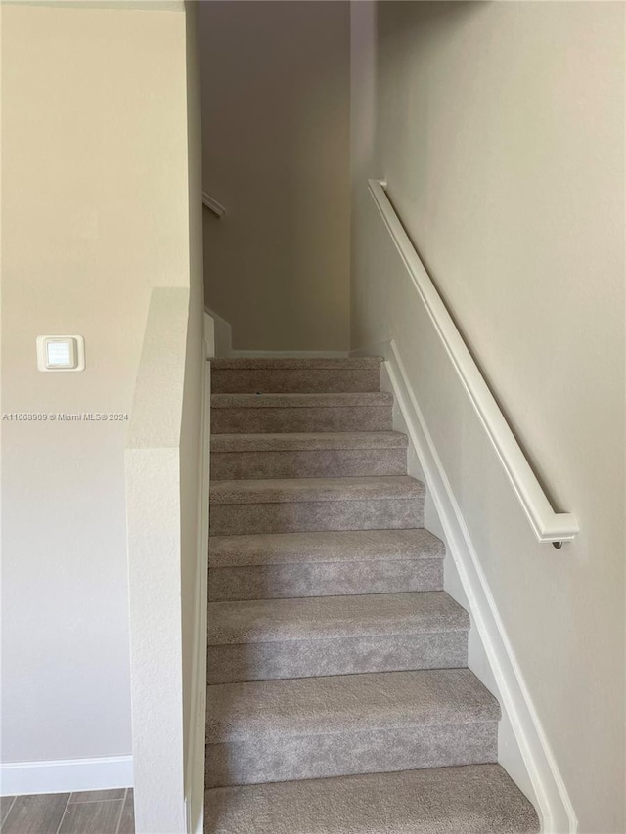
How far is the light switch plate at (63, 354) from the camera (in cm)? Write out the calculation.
Edge pixels: (36, 353), (84, 353)
Actual size ≈ 16.1 cm
Apparent size = 84 - 36 = 48 px
Focal length ≈ 610 px
Depth = focal length * actual size / apparent size = 610 * 16.1 / 48 = 204.6 cm
